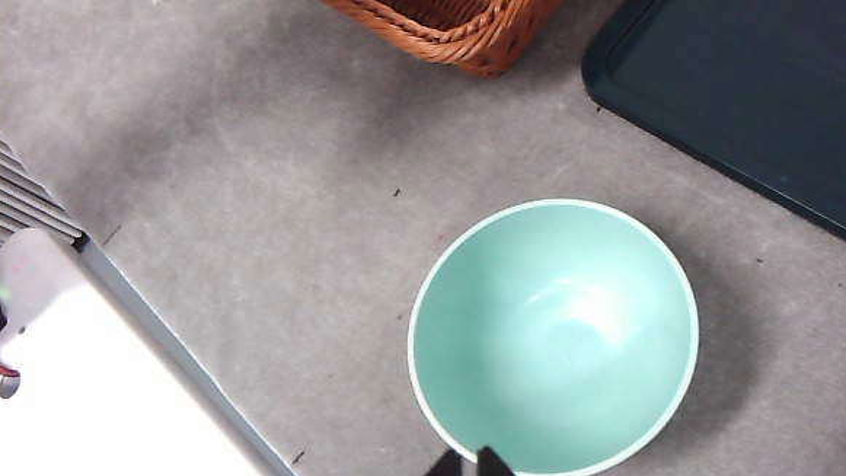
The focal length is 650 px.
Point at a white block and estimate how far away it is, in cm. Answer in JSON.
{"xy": [121, 459], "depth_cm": 38.2}
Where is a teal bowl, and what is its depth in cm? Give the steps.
Pixel: (554, 336)
Endpoints: (423, 287), (685, 389)
Apparent size = √((685 − 423)² + (389 − 287)²) = 281 px
Physical size ≈ 12.7 cm
Distance from the camera = focal length × physical size ÷ apparent size = 650 × 12.7 ÷ 281 = 29.4 cm
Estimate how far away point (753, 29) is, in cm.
33.6
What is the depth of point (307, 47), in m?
0.443
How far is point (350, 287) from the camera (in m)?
0.372
